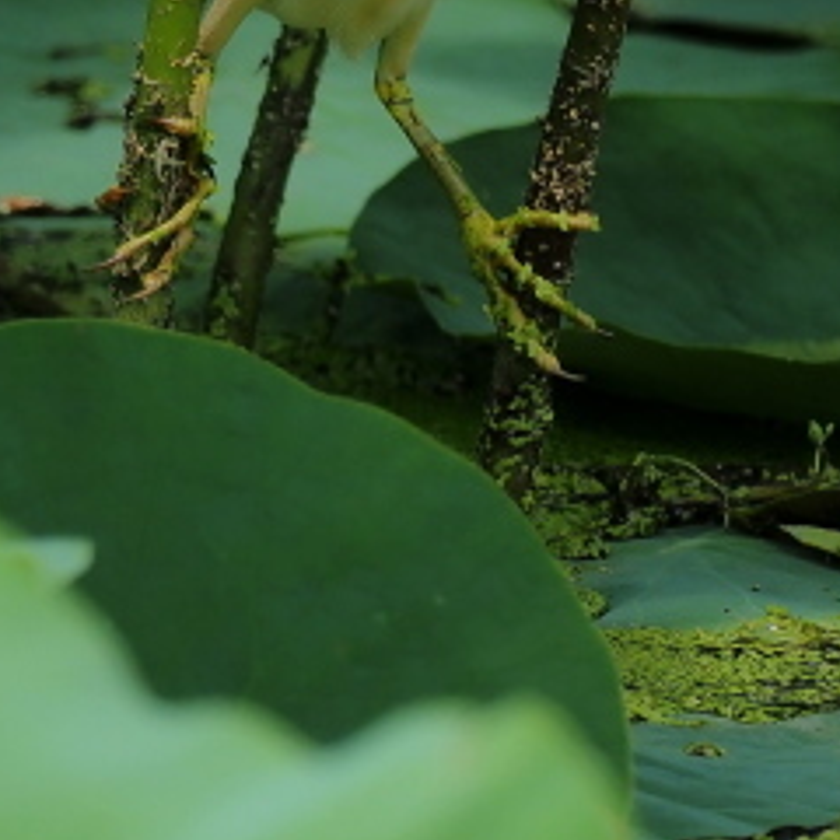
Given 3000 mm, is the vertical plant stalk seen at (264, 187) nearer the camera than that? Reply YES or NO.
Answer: YES
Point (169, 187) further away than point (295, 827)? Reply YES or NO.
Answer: YES
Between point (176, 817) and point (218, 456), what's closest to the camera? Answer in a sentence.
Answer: The closer one is point (176, 817).
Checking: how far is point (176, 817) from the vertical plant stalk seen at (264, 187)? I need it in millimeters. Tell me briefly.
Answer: Looks like 825 mm.
